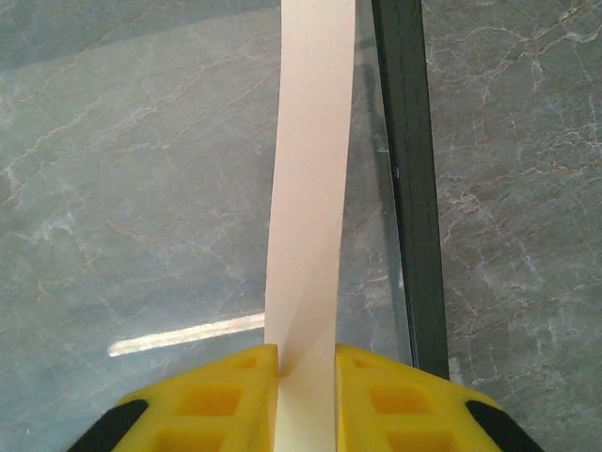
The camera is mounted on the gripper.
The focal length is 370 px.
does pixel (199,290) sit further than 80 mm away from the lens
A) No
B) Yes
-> B
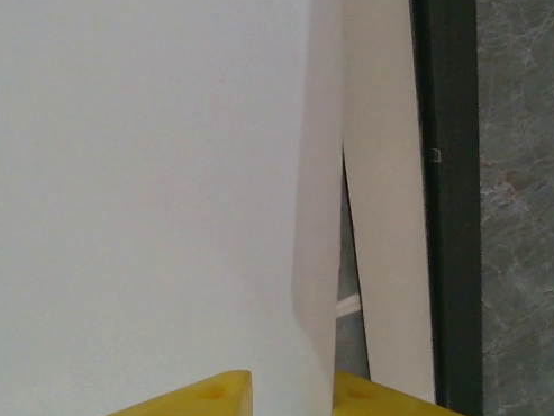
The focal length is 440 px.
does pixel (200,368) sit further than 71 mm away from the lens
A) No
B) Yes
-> B
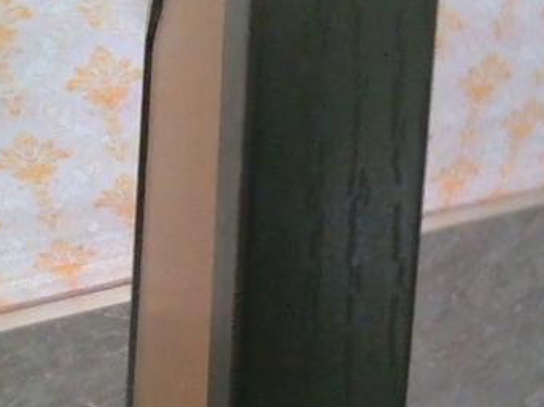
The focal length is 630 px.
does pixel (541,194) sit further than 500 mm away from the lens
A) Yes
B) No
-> A
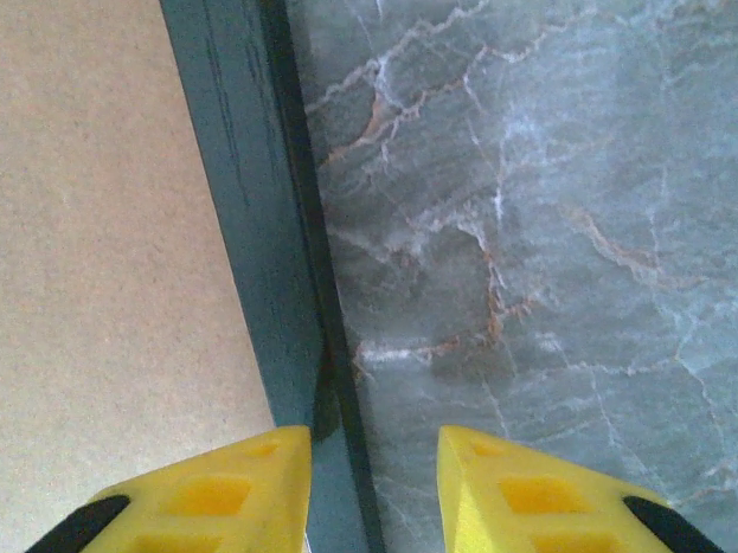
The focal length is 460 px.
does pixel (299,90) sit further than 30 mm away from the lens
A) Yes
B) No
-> A
